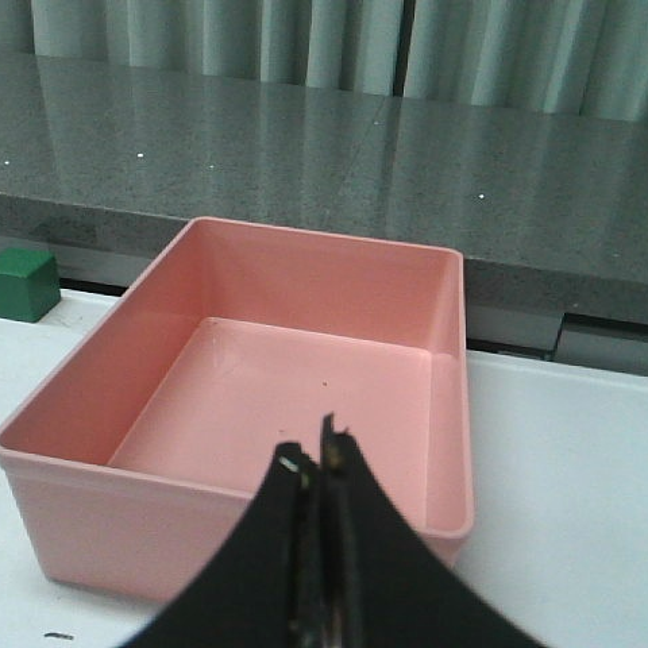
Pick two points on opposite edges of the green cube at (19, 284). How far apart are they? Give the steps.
True size: about 6.7 cm
Edge pixels: (19, 249), (19, 320)
Size in pixels = 320 - 249 = 71 px
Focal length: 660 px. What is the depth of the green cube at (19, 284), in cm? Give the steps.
Depth = focal length * true size / size in pixels = 660 * 6.7 / 71 = 62.3 cm
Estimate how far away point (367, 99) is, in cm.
108.0
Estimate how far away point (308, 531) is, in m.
0.089
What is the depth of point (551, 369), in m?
0.596
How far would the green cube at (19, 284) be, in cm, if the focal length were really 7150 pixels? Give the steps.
Depth = focal length * true size / size in pixels = 7150 * 6.7 / 71 = 674.7 cm
